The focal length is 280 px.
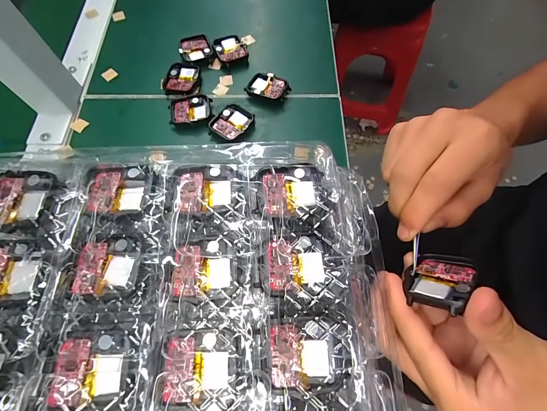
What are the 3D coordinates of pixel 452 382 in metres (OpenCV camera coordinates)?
(0.102, 0.101, 0.159)

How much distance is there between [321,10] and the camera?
0.39 meters

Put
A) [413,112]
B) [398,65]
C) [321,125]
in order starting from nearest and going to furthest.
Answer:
[321,125]
[398,65]
[413,112]

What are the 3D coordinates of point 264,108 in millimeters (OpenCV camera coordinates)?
(-11, -110, 315)

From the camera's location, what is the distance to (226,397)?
0.14 m

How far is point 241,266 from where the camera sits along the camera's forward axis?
0.557 ft

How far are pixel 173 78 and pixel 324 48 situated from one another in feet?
0.64

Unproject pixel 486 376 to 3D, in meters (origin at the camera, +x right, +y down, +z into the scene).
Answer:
(0.123, 0.099, 0.160)

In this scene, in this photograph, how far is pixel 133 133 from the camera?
30.5 cm

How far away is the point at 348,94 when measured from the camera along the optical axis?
1.31 m

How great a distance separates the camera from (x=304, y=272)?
6.58 inches

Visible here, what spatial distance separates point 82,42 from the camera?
0.35m

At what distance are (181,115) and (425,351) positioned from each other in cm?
29.9

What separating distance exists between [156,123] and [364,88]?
1.17m

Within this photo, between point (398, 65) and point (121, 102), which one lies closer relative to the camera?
point (121, 102)

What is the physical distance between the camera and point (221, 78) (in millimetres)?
333

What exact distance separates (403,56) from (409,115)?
339mm

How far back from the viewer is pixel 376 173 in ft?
3.78

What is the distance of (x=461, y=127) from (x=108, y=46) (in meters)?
0.41

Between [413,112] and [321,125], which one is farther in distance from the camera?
[413,112]

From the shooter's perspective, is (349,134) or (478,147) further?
(349,134)

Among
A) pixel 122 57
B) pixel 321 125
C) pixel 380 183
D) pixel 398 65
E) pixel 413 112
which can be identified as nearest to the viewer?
pixel 321 125
